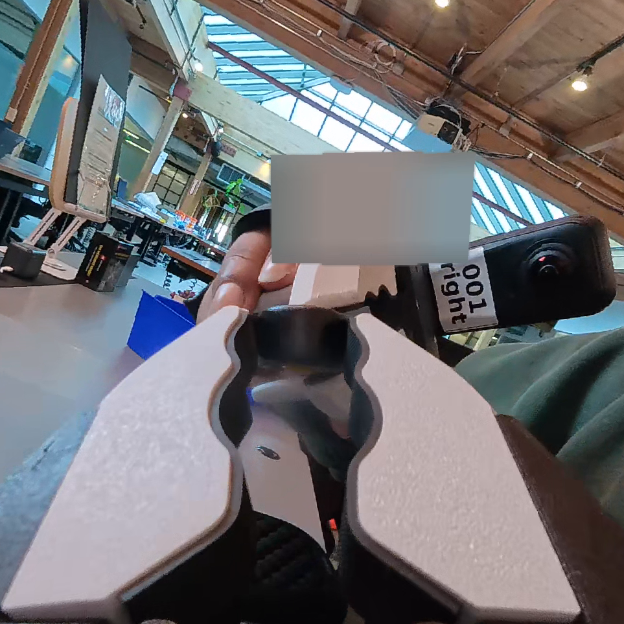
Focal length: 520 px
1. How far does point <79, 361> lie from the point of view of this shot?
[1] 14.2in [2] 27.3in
[2]
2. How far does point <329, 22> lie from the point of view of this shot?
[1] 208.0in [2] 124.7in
[1]
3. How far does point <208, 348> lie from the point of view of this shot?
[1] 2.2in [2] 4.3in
[2]
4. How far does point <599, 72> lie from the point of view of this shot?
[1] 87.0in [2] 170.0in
[2]
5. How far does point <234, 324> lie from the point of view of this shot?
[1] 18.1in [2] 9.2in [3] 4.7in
[3]
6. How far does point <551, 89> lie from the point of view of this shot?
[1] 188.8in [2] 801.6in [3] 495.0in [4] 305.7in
[1]
